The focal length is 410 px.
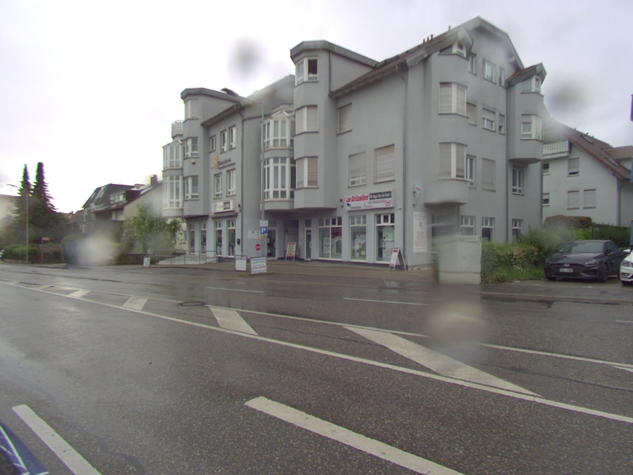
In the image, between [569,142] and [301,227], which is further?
[569,142]

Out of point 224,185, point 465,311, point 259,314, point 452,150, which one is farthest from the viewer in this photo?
point 224,185

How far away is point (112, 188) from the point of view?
2747 inches

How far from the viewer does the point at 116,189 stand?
6986 centimetres

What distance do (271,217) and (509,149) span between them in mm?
15171

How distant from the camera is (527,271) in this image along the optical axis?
49.7 ft

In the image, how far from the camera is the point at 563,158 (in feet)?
113

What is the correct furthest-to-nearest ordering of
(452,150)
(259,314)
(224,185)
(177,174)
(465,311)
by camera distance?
1. (177,174)
2. (224,185)
3. (259,314)
4. (452,150)
5. (465,311)

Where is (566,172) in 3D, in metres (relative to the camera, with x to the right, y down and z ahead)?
(21.79, -5.51, 34.74)

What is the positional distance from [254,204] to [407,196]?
35.0 feet

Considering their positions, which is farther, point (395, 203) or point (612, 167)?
point (612, 167)

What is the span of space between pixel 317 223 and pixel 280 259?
156 inches

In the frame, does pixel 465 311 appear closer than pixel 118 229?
Yes

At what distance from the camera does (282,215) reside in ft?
88.4

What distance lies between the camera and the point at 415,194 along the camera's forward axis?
18.9m

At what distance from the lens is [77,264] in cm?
3719

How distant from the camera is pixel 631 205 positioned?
33.8 metres

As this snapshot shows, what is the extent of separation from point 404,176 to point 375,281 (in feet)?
19.6

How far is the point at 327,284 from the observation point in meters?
14.9

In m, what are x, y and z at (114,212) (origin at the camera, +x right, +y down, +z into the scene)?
(-26.58, -3.24, 54.48)

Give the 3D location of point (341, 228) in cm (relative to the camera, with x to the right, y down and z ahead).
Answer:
(140, -50, 2289)

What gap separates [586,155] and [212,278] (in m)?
32.0

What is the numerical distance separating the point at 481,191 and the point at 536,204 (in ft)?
21.2
